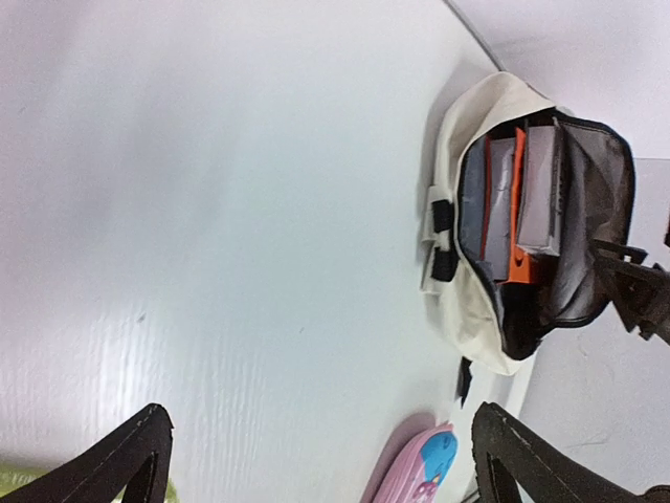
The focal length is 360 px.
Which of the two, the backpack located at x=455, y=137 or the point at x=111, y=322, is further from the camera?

The backpack located at x=455, y=137

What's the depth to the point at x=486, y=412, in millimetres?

87mm

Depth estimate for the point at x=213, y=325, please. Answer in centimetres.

19.6cm

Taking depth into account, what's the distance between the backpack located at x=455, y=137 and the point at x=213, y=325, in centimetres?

25.6cm

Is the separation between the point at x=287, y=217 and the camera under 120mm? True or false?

False

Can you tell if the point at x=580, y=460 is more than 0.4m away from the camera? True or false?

True

